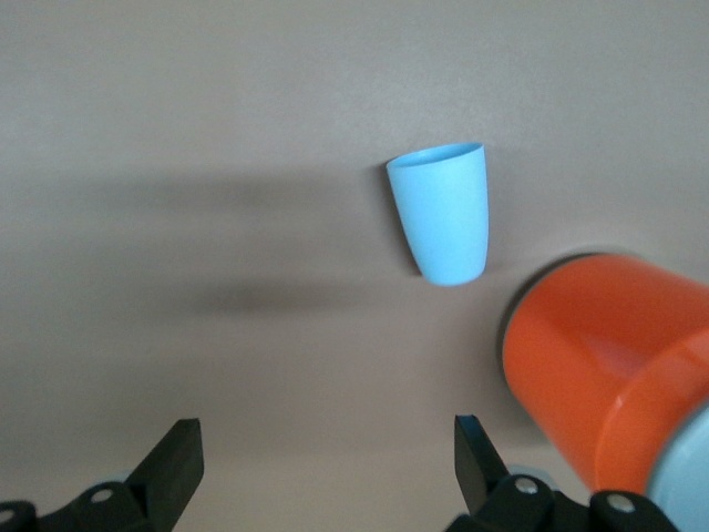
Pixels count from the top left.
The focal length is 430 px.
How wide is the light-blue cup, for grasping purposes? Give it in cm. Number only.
6.7
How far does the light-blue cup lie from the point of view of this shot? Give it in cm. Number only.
31.1
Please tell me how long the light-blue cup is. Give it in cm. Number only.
11.8
